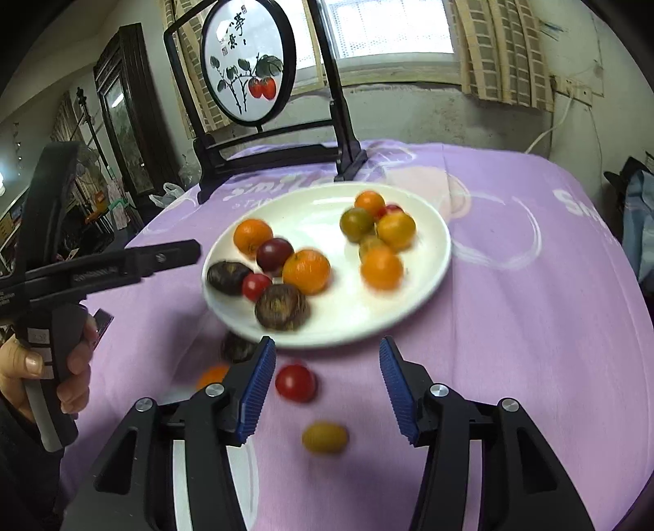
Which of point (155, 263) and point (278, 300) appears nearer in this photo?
point (155, 263)

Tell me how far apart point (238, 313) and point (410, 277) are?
6.33 inches

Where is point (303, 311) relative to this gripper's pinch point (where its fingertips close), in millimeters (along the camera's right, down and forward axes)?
(-22, -7, 89)

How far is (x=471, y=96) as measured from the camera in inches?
25.04

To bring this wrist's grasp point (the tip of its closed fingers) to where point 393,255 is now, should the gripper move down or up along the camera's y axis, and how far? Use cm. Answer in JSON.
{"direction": "up", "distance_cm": 5.5}

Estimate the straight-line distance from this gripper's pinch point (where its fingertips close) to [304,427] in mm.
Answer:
78

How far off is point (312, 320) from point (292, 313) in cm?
2.8

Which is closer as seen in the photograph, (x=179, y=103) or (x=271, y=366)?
(x=271, y=366)

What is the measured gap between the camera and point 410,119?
2.675 ft

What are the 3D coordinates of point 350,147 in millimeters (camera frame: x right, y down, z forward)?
(37, -225, 391)

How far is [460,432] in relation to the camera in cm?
5.5

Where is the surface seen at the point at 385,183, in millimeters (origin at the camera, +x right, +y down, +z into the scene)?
(87, -144, 359)

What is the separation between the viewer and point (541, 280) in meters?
0.180

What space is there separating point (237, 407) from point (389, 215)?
22.1 cm

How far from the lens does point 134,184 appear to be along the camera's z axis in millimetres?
1350

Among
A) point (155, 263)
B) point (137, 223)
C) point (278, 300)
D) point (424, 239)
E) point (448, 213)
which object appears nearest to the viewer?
point (155, 263)

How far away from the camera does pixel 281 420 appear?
0.536 feet

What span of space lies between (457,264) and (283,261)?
6.62 inches

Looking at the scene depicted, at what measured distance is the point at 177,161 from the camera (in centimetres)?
134.2

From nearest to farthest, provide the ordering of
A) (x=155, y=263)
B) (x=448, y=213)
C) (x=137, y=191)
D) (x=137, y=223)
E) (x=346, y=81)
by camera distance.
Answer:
(x=155, y=263) < (x=448, y=213) < (x=346, y=81) < (x=137, y=191) < (x=137, y=223)

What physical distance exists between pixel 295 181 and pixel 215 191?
0.772ft

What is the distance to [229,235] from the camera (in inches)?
11.67

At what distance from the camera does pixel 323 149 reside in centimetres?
41.3

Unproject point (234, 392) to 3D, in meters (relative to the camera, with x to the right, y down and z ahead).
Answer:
(-0.033, 0.040, 0.078)

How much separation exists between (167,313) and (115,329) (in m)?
0.119

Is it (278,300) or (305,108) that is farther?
(305,108)

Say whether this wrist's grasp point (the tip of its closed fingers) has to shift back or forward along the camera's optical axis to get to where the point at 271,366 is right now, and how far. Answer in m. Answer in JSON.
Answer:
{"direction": "back", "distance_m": 0.020}
